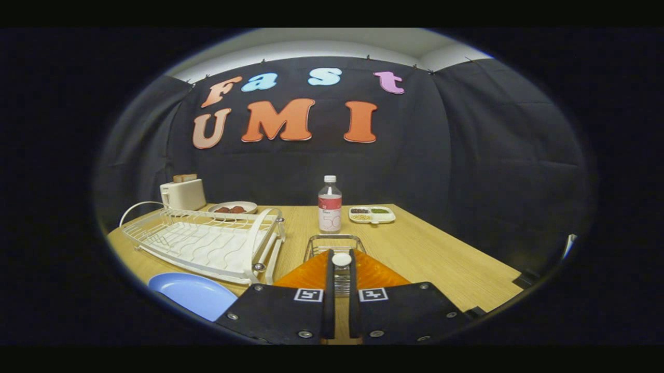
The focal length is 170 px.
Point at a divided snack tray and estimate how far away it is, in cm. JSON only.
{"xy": [371, 214], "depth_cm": 58.9}
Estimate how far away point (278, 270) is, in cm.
27.2
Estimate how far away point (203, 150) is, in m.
0.64
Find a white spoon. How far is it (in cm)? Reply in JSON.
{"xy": [341, 260], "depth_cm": 11.6}
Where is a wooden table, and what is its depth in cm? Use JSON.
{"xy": [436, 259], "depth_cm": 29.4}
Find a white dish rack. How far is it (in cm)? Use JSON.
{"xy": [207, 241], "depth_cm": 30.9}
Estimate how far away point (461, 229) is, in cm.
72.3
